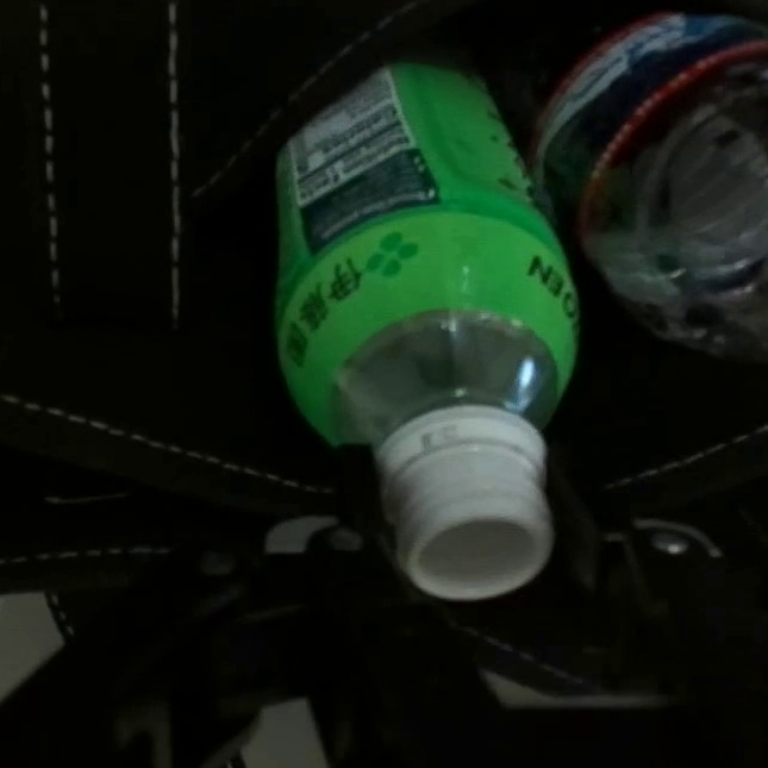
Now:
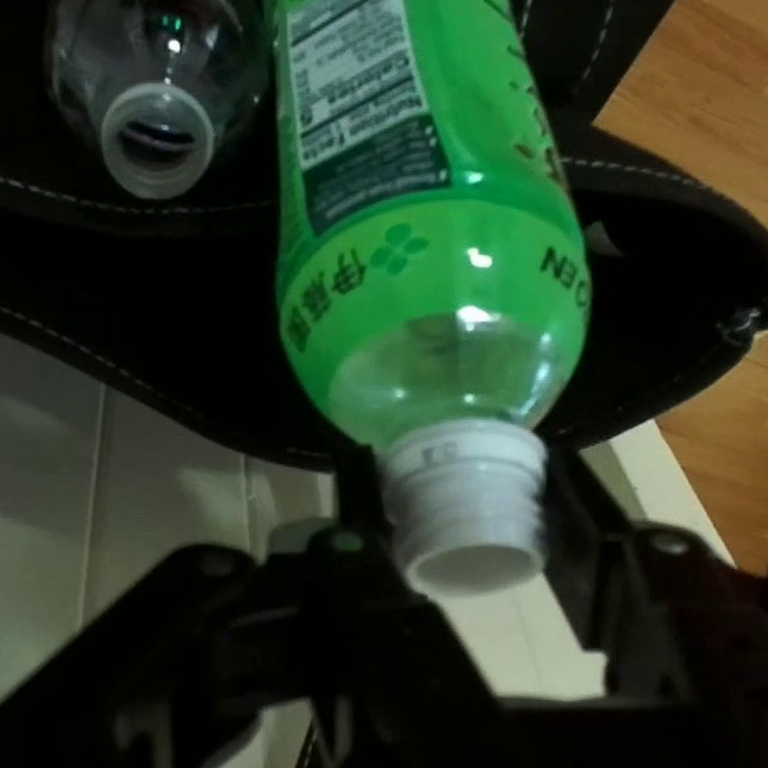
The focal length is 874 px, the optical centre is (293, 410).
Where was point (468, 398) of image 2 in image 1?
moved
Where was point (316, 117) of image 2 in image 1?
moved
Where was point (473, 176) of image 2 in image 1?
moved
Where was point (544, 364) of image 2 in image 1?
moved
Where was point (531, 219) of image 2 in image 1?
moved
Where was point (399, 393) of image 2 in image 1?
moved
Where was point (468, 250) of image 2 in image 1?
moved
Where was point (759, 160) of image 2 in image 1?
out of view
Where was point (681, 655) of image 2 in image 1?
on the gripper
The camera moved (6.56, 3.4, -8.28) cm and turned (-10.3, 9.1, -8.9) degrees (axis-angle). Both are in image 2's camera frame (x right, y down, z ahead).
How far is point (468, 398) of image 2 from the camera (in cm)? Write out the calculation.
In image 1: it moved, so can't triangulate
Estimated depth ≈ 15.9 cm
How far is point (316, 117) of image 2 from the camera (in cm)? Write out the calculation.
In image 1: it moved, so can't triangulate
Estimated depth ≈ 18.3 cm
